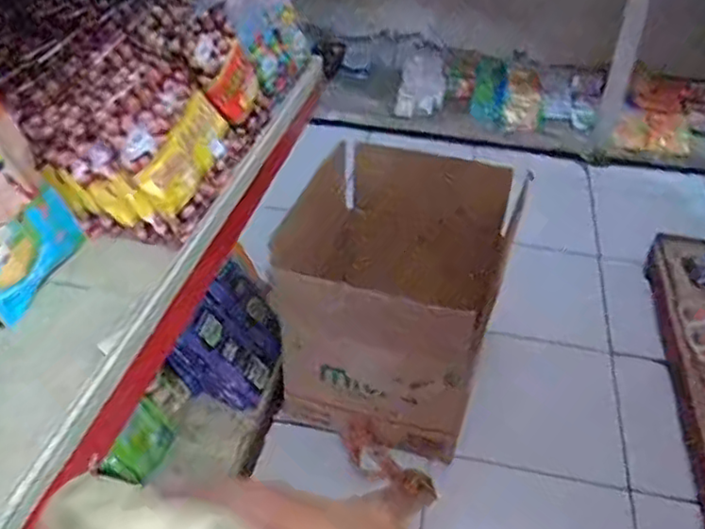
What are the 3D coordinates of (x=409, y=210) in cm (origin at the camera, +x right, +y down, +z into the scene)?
(9.9, -9.5, 117.0)

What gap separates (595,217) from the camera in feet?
5.373

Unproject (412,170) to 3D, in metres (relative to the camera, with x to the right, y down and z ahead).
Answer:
(0.102, -0.158, 1.124)

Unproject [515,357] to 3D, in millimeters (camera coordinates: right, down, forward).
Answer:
(313, 178, 1279)

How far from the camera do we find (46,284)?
0.558 meters

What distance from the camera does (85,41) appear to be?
0.677 meters

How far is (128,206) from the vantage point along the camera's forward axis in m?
0.592

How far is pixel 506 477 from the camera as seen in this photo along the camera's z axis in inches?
39.74

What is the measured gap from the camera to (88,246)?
1.963 feet

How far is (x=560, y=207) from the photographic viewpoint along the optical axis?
1.624 meters

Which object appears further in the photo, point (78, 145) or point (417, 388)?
point (417, 388)

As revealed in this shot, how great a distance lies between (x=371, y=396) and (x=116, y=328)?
1.680 ft

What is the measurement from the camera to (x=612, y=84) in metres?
1.812

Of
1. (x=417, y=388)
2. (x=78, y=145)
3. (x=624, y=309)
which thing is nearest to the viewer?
(x=78, y=145)

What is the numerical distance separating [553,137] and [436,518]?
1169 millimetres

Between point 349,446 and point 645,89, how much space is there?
1289 mm

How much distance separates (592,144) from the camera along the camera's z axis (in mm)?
1759

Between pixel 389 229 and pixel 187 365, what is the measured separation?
43.6 centimetres

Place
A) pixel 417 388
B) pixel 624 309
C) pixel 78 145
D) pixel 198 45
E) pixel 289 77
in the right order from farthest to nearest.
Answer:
pixel 624 309, pixel 417 388, pixel 289 77, pixel 198 45, pixel 78 145

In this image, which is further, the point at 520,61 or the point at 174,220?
the point at 520,61

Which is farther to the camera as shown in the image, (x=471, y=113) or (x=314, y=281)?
(x=471, y=113)

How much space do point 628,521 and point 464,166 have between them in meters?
0.586

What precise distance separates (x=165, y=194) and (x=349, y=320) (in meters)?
0.385
